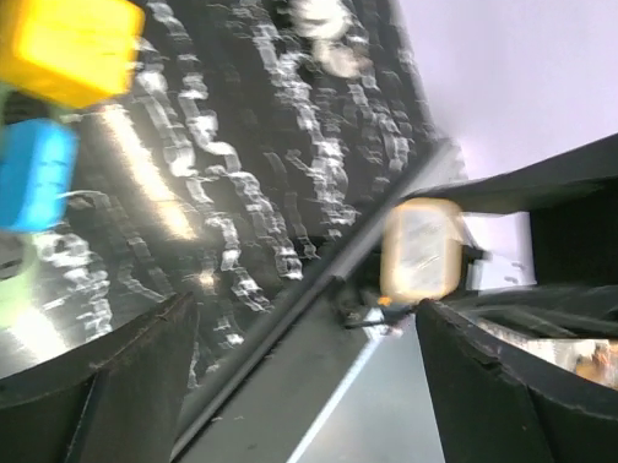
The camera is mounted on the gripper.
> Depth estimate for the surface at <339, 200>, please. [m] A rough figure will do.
Roughly 0.60 m from the viewpoint.
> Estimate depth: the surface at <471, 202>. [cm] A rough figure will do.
Roughly 21 cm from the viewpoint.
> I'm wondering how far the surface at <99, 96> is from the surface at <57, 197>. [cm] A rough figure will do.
7 cm
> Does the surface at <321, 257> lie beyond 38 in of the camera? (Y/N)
N.
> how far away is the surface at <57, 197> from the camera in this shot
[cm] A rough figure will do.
It's roughly 27 cm from the lens.
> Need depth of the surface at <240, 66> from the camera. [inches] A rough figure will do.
Depth: 19 in.
